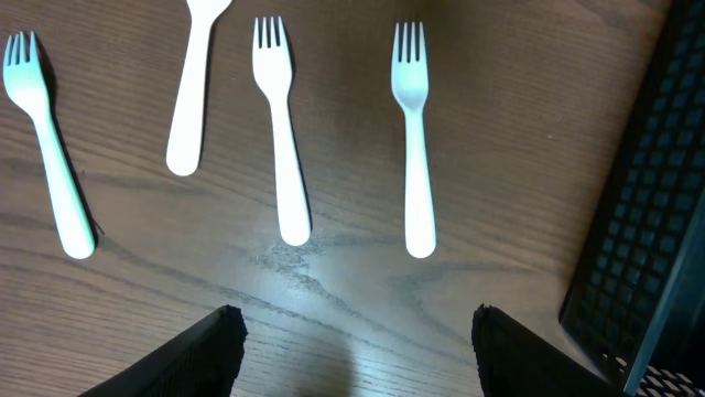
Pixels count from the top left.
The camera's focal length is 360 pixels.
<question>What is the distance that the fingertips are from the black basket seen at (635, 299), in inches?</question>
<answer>It's 7.8in.</answer>
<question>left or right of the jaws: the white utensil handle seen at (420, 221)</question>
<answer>From what I can see, right.</answer>
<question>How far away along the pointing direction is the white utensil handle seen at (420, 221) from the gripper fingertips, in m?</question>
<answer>0.157m in the pointing direction.</answer>
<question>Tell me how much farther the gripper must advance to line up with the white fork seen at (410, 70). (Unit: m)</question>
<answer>0.187m forward.</answer>
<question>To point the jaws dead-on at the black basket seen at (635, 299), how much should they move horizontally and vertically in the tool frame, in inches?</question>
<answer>You'd move 6.4in to the right and 2.8in down.</answer>
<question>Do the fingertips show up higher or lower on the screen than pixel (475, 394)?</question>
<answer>In the camera image, the fingertips appear higher than pixel (475, 394).</answer>
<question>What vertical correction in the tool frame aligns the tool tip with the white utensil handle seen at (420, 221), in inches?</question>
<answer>It's 2.2in down.</answer>
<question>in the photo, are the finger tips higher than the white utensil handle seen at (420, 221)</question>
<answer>No.</answer>
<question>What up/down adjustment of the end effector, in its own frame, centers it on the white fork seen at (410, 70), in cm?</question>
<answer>It's 4.4cm up in the gripper's frame.</answer>
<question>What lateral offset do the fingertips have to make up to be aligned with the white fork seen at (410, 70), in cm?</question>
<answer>Something like 3.8cm to the right.</answer>
